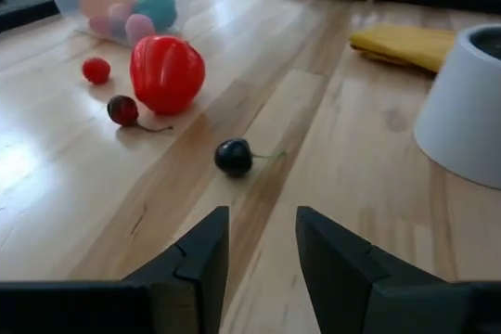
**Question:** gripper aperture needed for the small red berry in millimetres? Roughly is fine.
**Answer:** 25 millimetres

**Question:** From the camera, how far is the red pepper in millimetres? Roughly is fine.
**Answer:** 223 millimetres

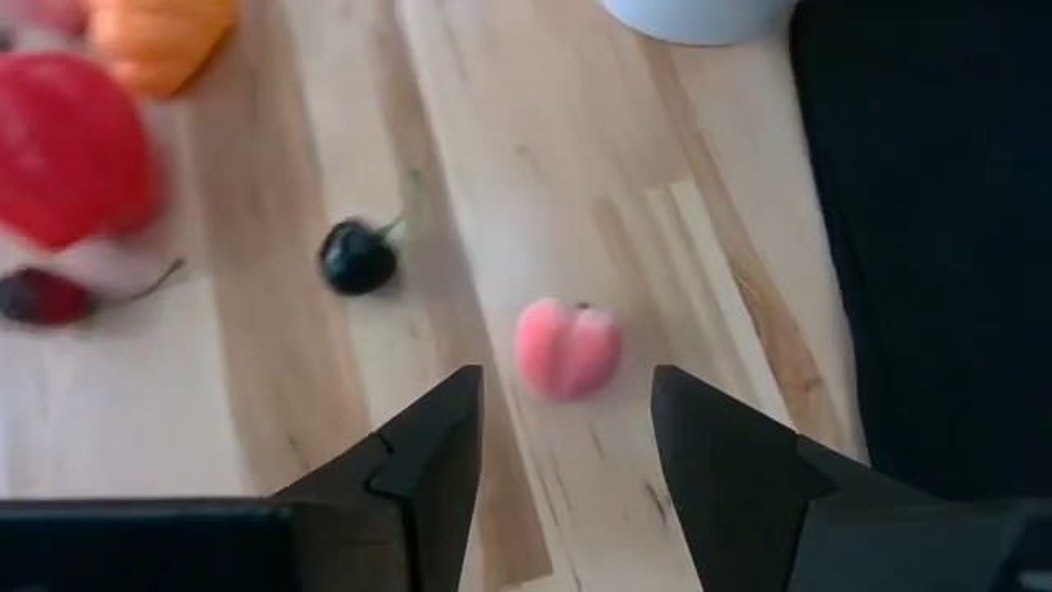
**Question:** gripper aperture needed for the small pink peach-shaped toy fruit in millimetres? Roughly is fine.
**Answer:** 31 millimetres

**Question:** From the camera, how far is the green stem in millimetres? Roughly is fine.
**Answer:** 188 millimetres

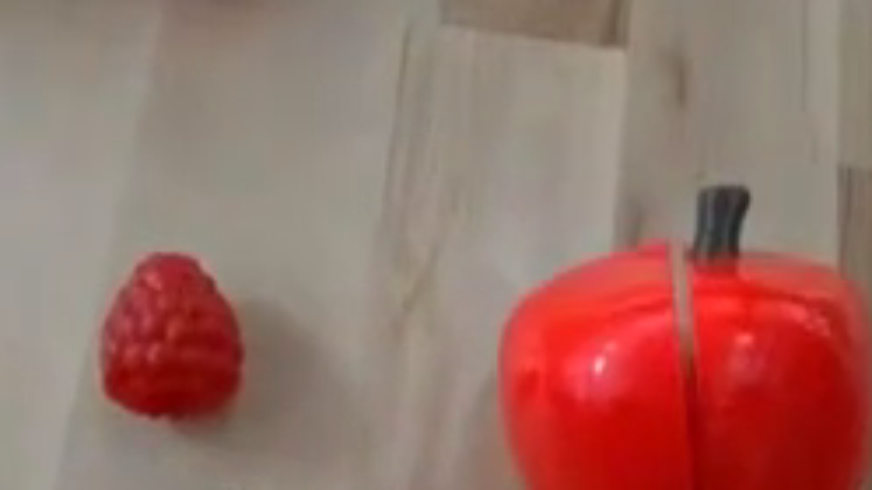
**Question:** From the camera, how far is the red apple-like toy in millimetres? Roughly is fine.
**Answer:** 156 millimetres

